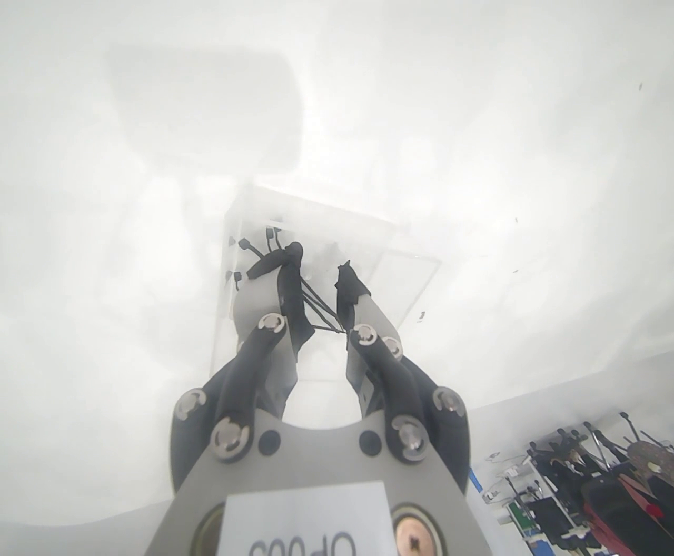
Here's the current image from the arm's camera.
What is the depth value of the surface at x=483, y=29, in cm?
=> approximately 9.9 centimeters
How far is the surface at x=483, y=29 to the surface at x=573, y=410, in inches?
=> approximately 150.6 inches
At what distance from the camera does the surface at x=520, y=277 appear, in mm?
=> approximately 186 millimeters
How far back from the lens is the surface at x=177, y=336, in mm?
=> approximately 159 millimeters
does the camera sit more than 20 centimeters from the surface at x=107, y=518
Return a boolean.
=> true
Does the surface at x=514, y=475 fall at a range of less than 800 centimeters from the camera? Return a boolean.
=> true
